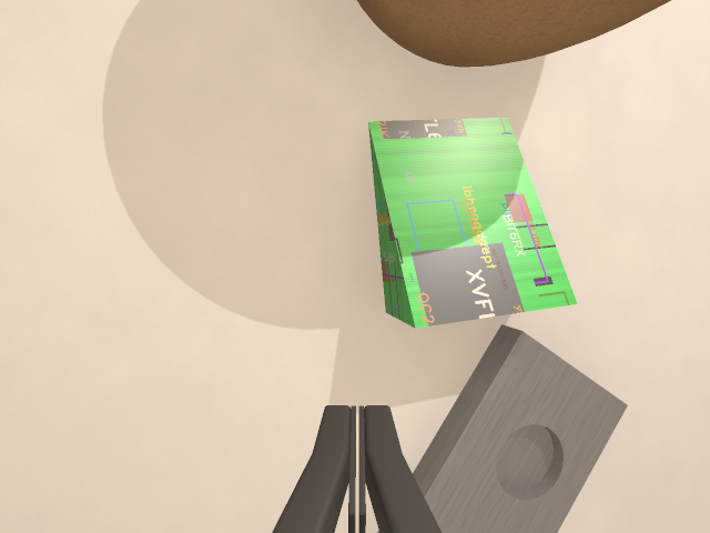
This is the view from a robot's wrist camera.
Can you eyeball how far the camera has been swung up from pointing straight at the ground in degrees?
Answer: 13
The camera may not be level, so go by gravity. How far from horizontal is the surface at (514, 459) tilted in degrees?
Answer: 0
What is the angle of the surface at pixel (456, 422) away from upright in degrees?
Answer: 0
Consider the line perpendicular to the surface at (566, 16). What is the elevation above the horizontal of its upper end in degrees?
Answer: 4
